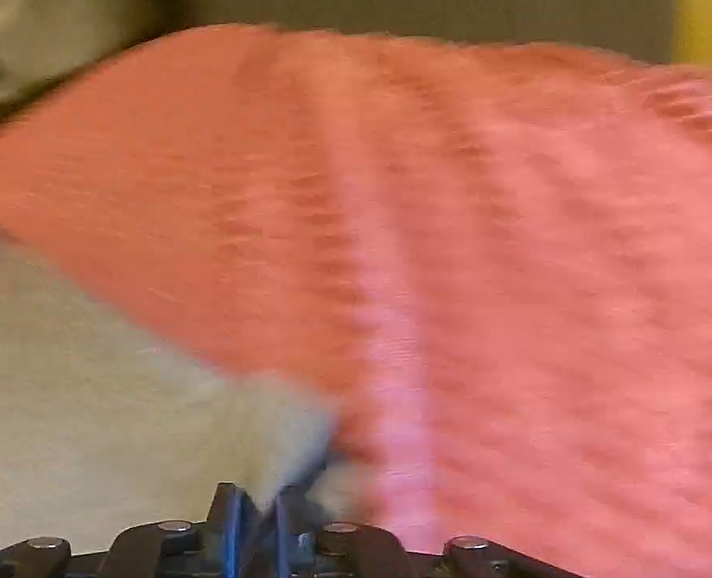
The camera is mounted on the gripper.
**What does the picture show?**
A blurry close-up of a coral-pink textured fabric beside a pale grey-beige one, with dark gripper jaws at the bottom edge.

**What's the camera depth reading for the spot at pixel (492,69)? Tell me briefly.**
40.3cm or so.

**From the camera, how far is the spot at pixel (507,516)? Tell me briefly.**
Maybe 16.8cm.

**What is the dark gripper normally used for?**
Grasping and holding things

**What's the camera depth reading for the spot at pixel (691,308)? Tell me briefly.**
Roughly 21.3cm from the viewpoint.

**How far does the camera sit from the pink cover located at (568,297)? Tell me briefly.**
22.8cm from the camera.

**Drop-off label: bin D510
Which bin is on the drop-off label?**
D510

